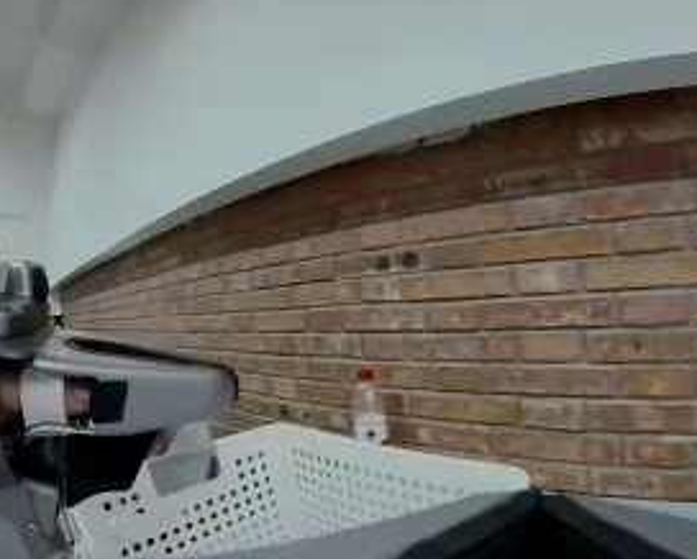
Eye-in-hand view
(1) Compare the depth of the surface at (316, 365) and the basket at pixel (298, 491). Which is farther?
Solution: The surface at (316, 365).
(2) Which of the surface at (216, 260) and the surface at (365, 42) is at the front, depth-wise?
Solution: The surface at (365, 42).
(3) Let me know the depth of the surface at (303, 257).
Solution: 1026 mm.
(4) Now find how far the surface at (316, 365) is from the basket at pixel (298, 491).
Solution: 511 mm.
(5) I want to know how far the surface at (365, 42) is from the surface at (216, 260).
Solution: 864 mm.
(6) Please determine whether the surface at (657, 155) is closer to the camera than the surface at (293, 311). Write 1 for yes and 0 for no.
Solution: 1
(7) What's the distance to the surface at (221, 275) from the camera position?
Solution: 1330 mm.
